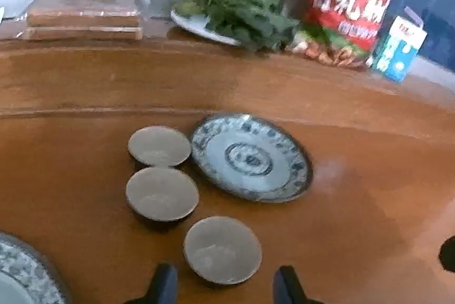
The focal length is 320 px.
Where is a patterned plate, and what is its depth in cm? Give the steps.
Location: (249, 157)
Endpoints: (192, 133), (310, 183)
Span in pixels = sqrt((310 - 192)^2 + (183 - 133)^2) = 128 px
Actual span: about 14.5 cm
Distance from the camera = focal length * actual span / span in pixels = 320 * 14.5 / 128 = 36.2 cm
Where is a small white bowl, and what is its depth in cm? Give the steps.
Location: (223, 250)
Endpoints: (184, 250), (261, 250)
Span in pixels = 261 - 184 = 77 px
Actual span: about 6.0 cm
Distance from the camera = focal length * actual span / span in pixels = 320 * 6.0 / 77 = 24.9 cm
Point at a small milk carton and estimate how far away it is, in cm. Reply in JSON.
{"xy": [398, 48], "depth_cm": 45.8}
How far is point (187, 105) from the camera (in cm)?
40.1
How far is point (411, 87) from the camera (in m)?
0.515
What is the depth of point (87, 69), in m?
0.323
